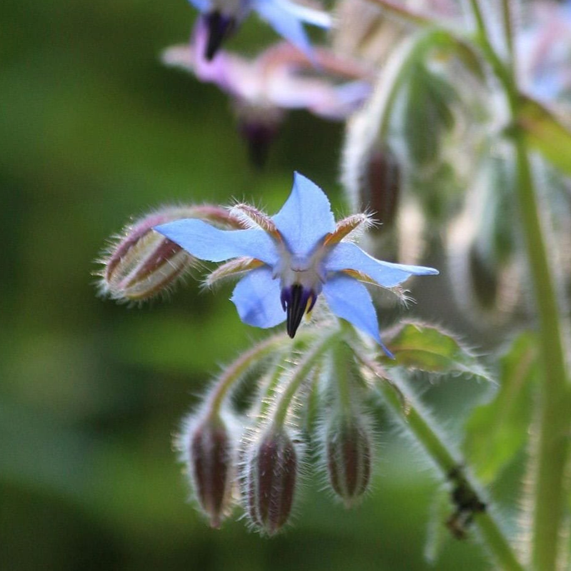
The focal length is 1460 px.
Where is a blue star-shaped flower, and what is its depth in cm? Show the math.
Location: (295, 262)
Endpoints: (156, 229), (434, 274)
Size in the image = √((434 - 156)² + (274 - 229)²) = 282 px
True size ≈ 2.4 cm
Depth = focal length · true size / size in the image = 1460 · 2.4 / 282 = 12.4 cm
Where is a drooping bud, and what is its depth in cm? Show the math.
Location: (154, 253)
Endpoints: (103, 290), (224, 208)
Size in the image = √((224 - 103)² + (290 - 208)²) = 146 px
True size ≈ 1.4 cm
Depth = focal length · true size / size in the image = 1460 · 1.4 / 146 = 14.0 cm
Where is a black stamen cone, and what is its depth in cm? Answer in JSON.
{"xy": [296, 306], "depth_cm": 12.7}
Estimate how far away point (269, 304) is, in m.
0.127
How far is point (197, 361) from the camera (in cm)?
21.5
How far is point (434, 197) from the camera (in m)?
0.173
